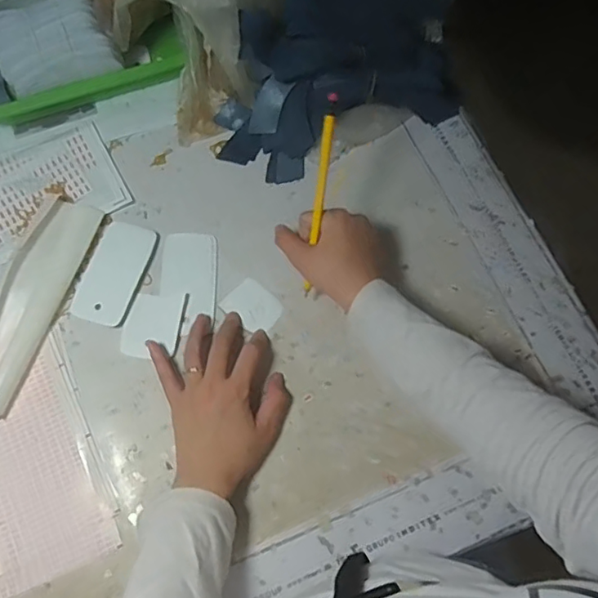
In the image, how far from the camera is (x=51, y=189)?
21.89 inches

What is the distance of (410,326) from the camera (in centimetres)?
44.2

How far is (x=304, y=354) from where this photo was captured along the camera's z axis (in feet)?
1.723

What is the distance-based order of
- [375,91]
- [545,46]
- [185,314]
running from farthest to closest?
[545,46], [375,91], [185,314]

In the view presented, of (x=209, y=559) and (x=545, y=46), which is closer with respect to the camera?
(x=209, y=559)

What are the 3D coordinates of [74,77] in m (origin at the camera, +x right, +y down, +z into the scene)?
(-0.219, -0.217, 0.535)

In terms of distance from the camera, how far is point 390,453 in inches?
19.64

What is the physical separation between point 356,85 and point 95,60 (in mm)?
262

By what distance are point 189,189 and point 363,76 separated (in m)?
0.214

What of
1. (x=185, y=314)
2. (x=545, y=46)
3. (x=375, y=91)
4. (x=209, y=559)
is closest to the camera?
(x=209, y=559)

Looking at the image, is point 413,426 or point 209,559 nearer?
point 209,559

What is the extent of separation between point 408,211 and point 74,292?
1.106 feet

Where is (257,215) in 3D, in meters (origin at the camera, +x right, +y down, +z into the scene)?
(-0.042, -0.085, 0.571)

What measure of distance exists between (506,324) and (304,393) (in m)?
0.204

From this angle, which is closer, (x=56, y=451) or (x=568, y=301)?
(x=56, y=451)

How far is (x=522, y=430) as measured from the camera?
39.7 centimetres

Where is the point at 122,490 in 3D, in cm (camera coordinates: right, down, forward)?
(-14.9, 16.1, 47.4)

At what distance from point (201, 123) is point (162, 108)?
53mm

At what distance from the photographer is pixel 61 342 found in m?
0.507

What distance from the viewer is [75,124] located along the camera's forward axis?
58.4 cm

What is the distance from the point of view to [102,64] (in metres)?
0.538

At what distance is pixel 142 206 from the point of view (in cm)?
56.0

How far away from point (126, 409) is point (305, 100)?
0.353m
